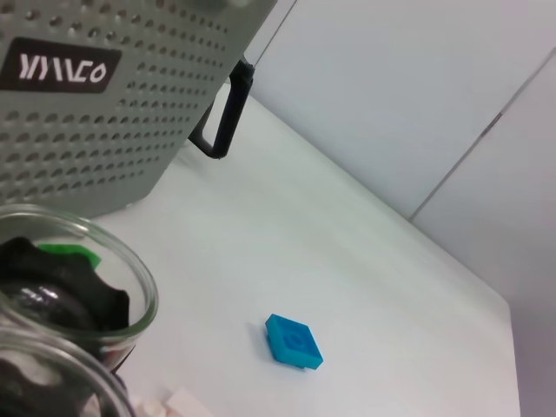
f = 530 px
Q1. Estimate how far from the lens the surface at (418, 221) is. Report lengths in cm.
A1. Roughly 88.0 cm from the viewpoint.

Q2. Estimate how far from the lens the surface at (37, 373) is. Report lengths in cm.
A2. Roughly 17.3 cm from the viewpoint.

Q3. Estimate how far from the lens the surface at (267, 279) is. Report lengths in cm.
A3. Roughly 40.8 cm from the viewpoint.

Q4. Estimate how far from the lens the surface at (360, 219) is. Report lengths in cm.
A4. Roughly 71.2 cm from the viewpoint.

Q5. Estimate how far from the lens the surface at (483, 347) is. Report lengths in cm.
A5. Roughly 58.7 cm from the viewpoint.

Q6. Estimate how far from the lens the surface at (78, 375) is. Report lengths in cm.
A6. Roughly 17.5 cm from the viewpoint.

